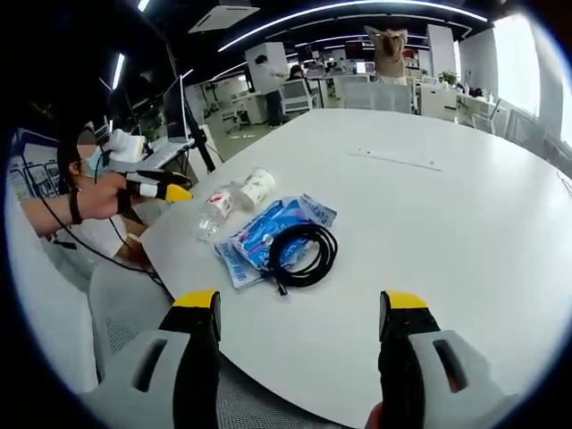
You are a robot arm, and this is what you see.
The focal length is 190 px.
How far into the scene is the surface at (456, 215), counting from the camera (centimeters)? 28.1 cm
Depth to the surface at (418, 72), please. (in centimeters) 268.0 cm
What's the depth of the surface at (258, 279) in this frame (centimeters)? 28.3 cm
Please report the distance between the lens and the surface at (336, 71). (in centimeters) 373.8 cm
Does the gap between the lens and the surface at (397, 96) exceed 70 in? No
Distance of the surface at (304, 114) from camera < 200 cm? Yes
